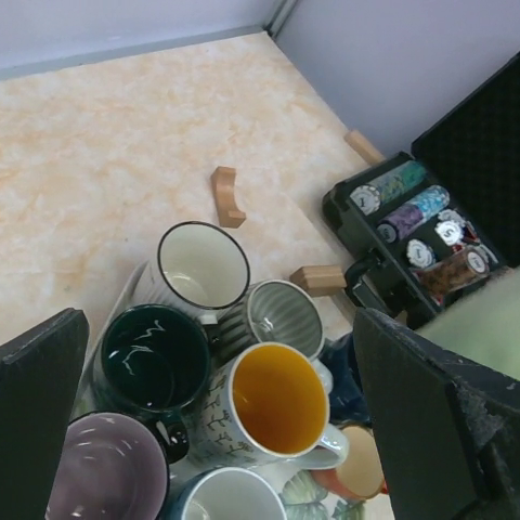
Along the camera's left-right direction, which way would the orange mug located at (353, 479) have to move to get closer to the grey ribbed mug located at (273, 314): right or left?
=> left
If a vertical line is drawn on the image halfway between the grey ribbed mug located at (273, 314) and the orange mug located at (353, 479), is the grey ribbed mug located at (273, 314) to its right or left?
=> left
